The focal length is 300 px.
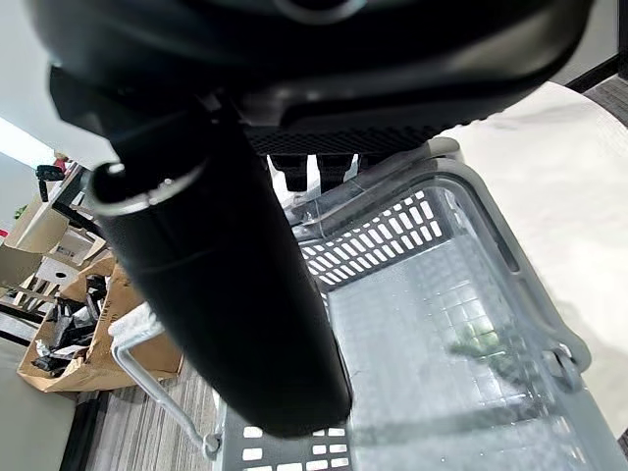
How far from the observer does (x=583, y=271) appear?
298mm

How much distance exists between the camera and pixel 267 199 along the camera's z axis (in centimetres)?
6.1

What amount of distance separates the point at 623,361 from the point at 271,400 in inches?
13.21

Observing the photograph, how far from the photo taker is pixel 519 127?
0.422 metres

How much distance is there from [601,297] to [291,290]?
1.165 feet

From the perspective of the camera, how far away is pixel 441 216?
0.347 metres

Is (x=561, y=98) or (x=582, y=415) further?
(x=561, y=98)

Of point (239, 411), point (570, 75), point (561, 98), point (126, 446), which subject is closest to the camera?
point (239, 411)

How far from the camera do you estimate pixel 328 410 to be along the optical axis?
0.074m

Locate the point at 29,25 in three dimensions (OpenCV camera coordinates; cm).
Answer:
(-57.3, -44.3, 58.7)

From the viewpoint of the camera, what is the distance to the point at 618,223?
296 millimetres

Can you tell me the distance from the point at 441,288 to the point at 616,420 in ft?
0.615

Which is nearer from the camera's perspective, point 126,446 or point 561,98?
point 561,98

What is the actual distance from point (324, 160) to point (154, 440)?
1625 mm

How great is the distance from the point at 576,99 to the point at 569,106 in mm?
12

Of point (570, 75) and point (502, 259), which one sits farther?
point (570, 75)

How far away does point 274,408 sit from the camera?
2.66 inches

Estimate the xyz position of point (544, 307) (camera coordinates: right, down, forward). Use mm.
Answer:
(114, 31, 146)

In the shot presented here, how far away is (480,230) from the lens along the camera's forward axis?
15.8 cm

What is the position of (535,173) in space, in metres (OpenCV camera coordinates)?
(0.283, -0.090, 0.379)

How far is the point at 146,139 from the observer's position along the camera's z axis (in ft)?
0.166

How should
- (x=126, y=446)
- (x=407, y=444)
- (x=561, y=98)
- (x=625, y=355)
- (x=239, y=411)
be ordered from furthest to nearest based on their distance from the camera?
(x=126, y=446) → (x=561, y=98) → (x=407, y=444) → (x=625, y=355) → (x=239, y=411)

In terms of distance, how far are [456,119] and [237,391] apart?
0.077 m
